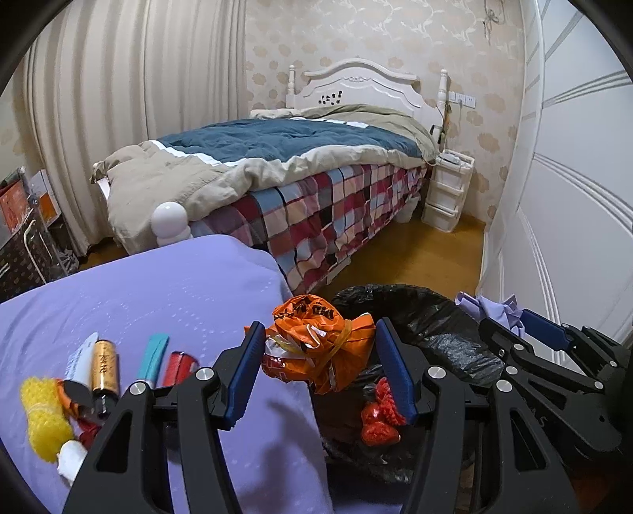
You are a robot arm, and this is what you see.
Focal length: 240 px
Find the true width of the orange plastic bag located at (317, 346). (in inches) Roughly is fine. My estimate is 2 in.
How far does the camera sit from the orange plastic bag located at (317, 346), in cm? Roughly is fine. About 10 cm from the camera.
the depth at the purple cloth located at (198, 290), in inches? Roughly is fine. 9 in, roughly.
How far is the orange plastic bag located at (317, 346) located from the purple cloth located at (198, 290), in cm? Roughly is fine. About 17 cm apart.
